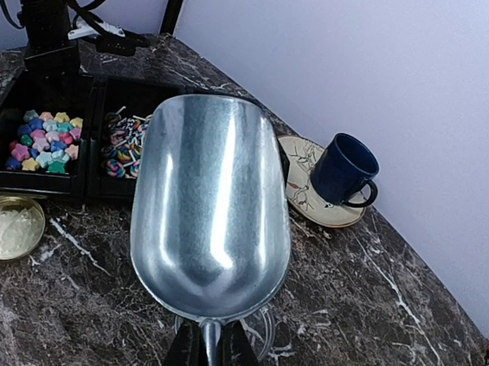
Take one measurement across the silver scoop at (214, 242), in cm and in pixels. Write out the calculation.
Physical size ≈ 5.7 cm
Opposite edges: (131, 242), (289, 242)
Size in the image = 289 - 131 = 158 px
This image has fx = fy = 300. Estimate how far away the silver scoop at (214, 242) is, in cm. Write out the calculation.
Depth = focal length × physical size / size in the image = 300 × 5.7 / 158 = 10.8 cm
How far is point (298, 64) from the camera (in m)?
0.570
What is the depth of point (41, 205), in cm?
29.9
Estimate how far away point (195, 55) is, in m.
0.702
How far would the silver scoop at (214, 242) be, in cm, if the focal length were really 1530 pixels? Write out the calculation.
Depth = focal length × physical size / size in the image = 1530 × 5.7 / 158 = 55.2 cm
